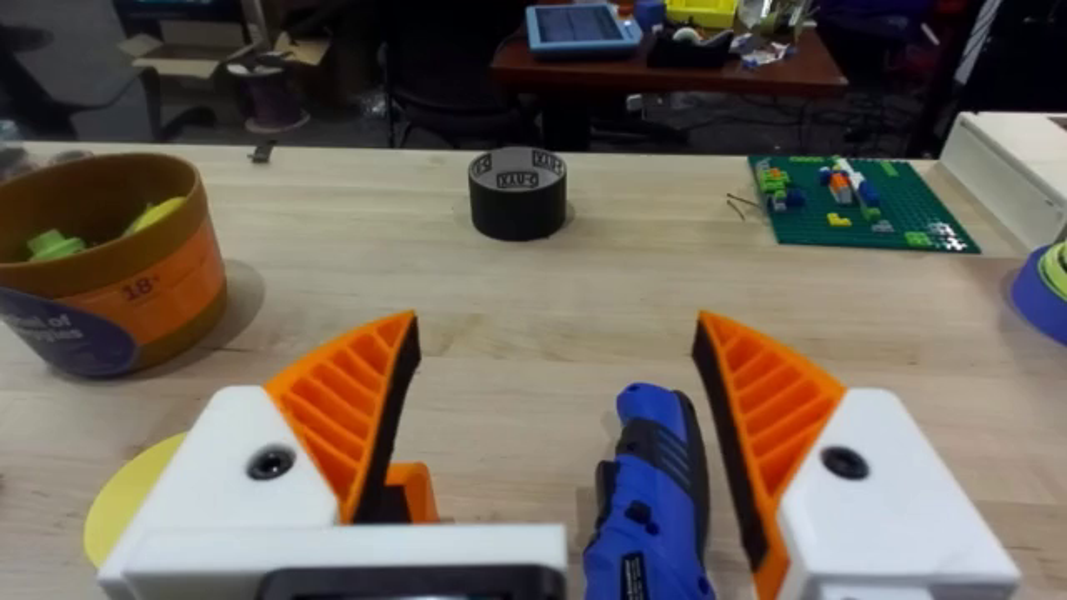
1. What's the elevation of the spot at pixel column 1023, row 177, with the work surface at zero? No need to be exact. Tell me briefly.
It's 46 millimetres up.
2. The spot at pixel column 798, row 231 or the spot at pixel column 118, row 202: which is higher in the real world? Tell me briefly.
It's the spot at pixel column 118, row 202.
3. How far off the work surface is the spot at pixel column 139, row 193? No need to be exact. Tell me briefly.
Its height is 68 millimetres.
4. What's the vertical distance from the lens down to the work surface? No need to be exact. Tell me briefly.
The camera is at 287 millimetres.
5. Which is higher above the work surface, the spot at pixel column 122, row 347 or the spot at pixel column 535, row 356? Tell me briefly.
The spot at pixel column 122, row 347 is higher.
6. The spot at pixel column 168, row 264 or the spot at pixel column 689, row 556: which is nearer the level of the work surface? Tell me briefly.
It's the spot at pixel column 689, row 556.
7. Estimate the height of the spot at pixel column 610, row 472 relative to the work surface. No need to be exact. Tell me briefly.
Its height is 31 millimetres.
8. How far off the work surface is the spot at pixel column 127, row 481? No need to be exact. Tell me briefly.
It's 15 millimetres up.
